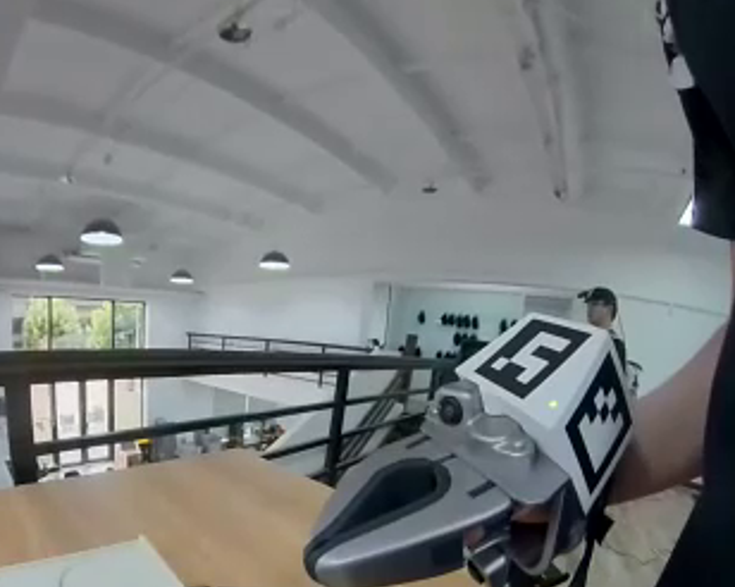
How far does the point at [378, 466] lie from the point of view of this shot?
0.21 meters
Which is further off, the point at [82, 118] or the point at [456, 180]?
The point at [456, 180]
Seen from the camera, which is farther off, the point at [316, 485] or the point at [356, 266]?
The point at [356, 266]
Say the depth of the point at [371, 218].
6.65 meters
